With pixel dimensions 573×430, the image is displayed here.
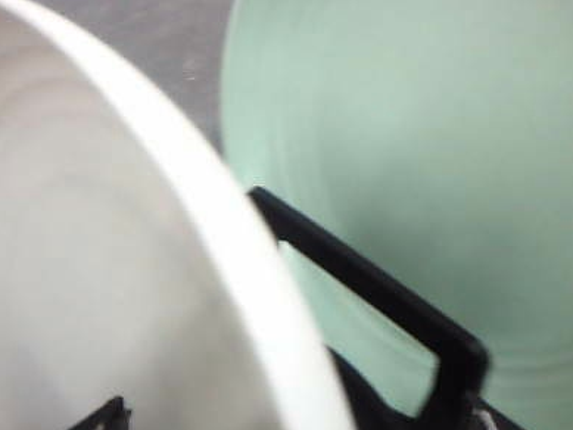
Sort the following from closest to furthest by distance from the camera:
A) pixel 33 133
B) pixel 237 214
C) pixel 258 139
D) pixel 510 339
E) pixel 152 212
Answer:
pixel 237 214, pixel 152 212, pixel 33 133, pixel 510 339, pixel 258 139

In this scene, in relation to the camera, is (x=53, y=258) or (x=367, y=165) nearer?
(x=53, y=258)

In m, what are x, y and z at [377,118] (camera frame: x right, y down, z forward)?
(0.036, -0.037, 0.263)

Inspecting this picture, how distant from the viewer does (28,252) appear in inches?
7.79

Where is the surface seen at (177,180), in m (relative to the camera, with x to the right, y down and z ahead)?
(-0.016, -0.005, 0.100)

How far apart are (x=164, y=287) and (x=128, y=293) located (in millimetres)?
16

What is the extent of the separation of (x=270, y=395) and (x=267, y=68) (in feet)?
0.663

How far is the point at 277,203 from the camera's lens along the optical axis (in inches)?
9.93

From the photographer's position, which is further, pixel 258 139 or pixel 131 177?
pixel 258 139

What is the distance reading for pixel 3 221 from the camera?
0.203 meters

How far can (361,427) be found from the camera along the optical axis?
24.0 cm

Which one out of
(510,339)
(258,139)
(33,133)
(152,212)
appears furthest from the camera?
(258,139)

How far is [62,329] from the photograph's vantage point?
0.630 feet

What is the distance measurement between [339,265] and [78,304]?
0.299 ft

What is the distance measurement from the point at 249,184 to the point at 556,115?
0.130 metres

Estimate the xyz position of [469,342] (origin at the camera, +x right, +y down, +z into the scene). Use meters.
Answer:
(0.056, 0.039, 0.202)

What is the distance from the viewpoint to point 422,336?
21.3 cm

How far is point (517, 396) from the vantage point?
22.1 cm

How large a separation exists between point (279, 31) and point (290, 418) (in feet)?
0.669

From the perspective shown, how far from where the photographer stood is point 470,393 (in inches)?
8.05

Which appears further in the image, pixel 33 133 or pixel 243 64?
pixel 243 64

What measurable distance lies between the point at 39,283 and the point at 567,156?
0.551 ft

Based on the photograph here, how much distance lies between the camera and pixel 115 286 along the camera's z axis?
168 millimetres
